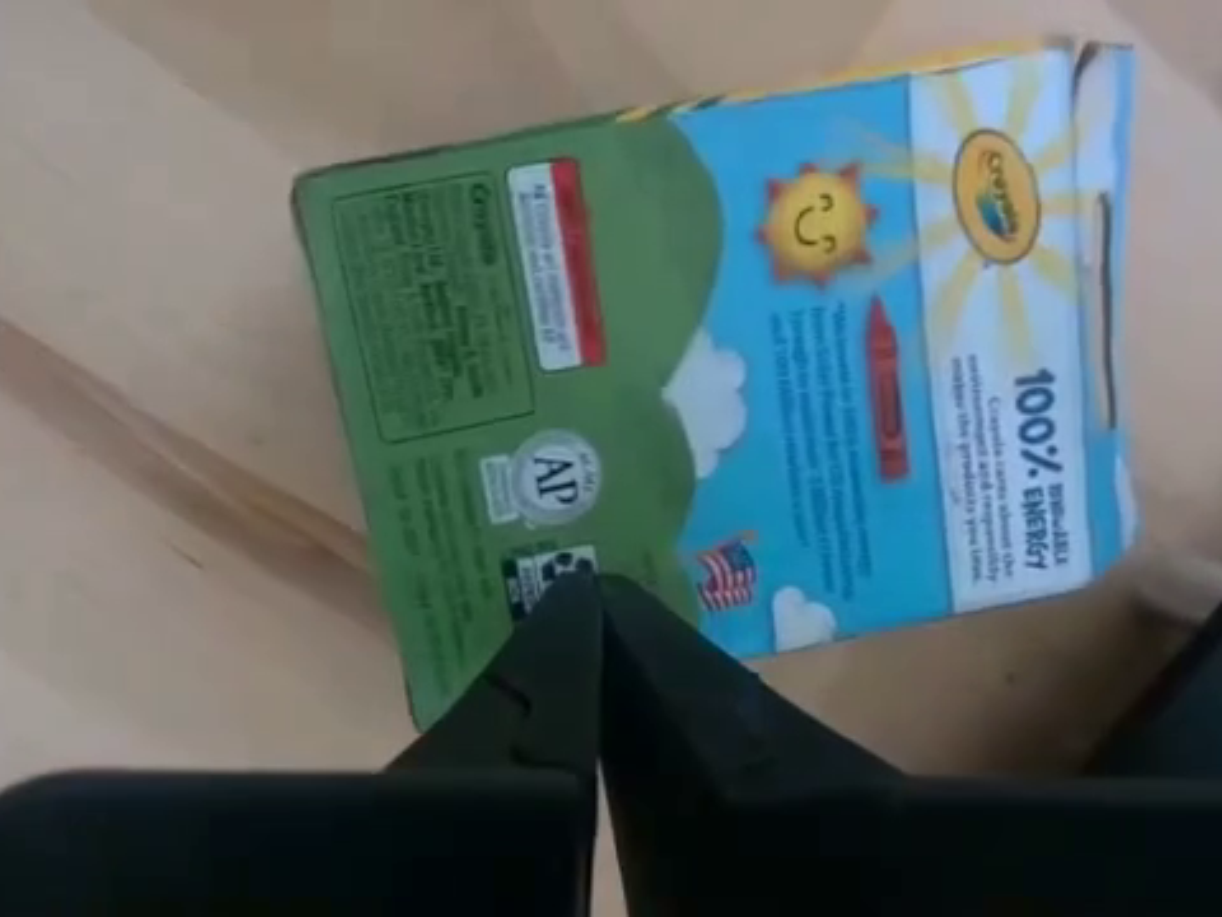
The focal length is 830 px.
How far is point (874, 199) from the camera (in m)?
0.098
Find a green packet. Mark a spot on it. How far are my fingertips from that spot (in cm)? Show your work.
Where the fingertips would meet: pixel (608, 604), depth ≈ 10.9 cm
Green packet: pixel (719, 319), depth ≈ 10.0 cm
Ahead = object depth − fingertip depth = 10.0 − 10.9 = -0.9 cm
Right of the fingertips ≈ 1.2 cm
Down from the fingertips ≈ -3.6 cm
Distance = √(ahead² + right² + down²) = √((-0.9)² + 1.2² + (-3.6)²) = 3.9 cm
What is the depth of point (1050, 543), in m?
0.109
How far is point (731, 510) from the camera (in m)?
0.105
